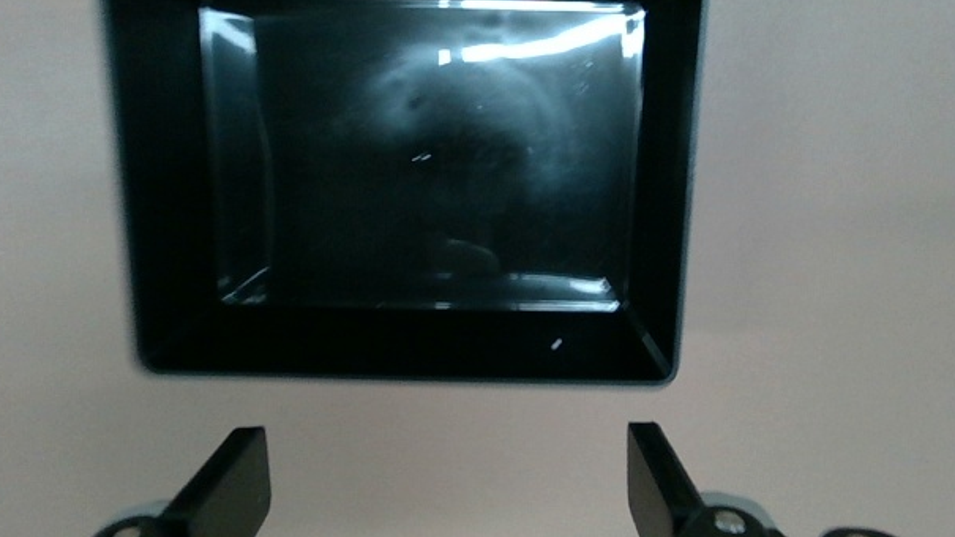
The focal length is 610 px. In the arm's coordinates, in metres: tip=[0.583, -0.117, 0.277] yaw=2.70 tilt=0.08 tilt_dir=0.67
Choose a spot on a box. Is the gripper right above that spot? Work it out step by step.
Box: at (171, 163)
Where the gripper would land: (482, 222)
Gap right in the image ≈ -0.201 m
Gap up in the image ≈ 0.051 m
Image right, in the arm's axes = (cos(yaw), sin(yaw)) = (cos(2.70), sin(2.70)) = (-0.904, 0.427)
Image up, in the arm's axes = (-sin(yaw), cos(yaw)) = (-0.427, -0.904)
Move = gap right · image right + gap up · image up = -0.201 · (-0.904, 0.427) + 0.051 · (-0.427, -0.904) = (0.160, -0.132) m
Goal = tip + move = (0.583, -0.117) + (0.160, -0.132) = (0.743, -0.249) m
Length of the move = √(0.160² + (-0.132)²) = 0.207 m
Lined up (within 0.02 m)? 0.207 ≥ 0.02, so no
